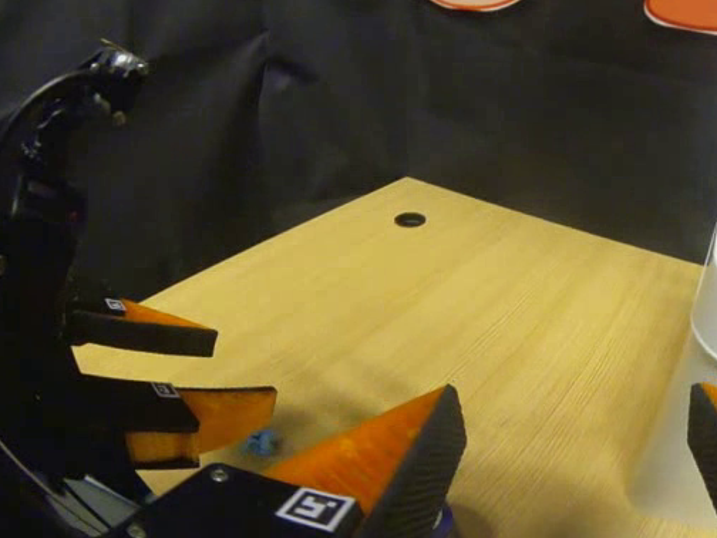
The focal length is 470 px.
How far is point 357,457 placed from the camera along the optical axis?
0.12 metres

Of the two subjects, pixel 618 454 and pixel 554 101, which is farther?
pixel 554 101

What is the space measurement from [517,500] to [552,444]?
70 mm

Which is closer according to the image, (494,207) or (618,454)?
(618,454)

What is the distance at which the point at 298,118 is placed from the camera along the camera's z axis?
2.596 ft

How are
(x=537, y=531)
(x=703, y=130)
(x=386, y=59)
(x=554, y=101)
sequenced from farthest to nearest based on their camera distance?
1. (x=386, y=59)
2. (x=554, y=101)
3. (x=703, y=130)
4. (x=537, y=531)

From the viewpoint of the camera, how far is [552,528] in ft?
0.93

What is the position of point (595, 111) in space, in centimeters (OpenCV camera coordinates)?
(29.1, -22.9, 48.6)

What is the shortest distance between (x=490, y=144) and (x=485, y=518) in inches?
22.83

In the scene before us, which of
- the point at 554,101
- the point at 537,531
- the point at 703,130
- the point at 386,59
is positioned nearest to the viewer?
the point at 537,531

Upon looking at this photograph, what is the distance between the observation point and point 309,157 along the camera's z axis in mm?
833

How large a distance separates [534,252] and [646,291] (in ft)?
0.55

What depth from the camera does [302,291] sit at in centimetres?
58.9

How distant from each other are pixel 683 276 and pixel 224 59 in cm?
80.7

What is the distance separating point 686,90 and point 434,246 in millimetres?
408

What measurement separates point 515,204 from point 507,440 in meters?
0.46

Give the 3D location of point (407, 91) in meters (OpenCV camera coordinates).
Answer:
(0.066, -0.336, 0.722)

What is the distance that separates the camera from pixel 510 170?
25.82 inches

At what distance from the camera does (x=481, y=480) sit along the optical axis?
336 millimetres

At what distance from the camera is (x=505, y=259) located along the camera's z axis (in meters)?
0.58

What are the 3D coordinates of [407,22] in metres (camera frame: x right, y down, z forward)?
(0.043, -0.435, 0.629)

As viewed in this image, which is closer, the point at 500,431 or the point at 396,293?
the point at 500,431

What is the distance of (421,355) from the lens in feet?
1.53
